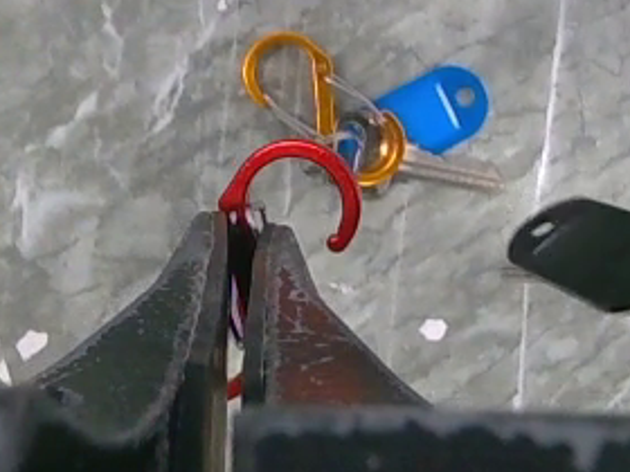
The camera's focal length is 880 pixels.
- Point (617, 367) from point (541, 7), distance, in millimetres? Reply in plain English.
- The distance from point (617, 367) to point (541, 7) is 109 millimetres.
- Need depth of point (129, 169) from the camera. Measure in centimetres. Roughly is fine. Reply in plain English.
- Point (129, 169) sits 24 centimetres from the camera.
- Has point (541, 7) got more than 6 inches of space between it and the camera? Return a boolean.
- true
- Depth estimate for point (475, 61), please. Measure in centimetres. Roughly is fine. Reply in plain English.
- Relative to the camera, point (475, 61) sits at a depth of 25 centimetres.
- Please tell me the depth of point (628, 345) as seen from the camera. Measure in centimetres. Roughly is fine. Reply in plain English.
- Looking through the camera, point (628, 345) is about 27 centimetres away.
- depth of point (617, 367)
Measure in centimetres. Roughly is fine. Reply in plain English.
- The range from the camera to point (617, 367) is 27 centimetres.
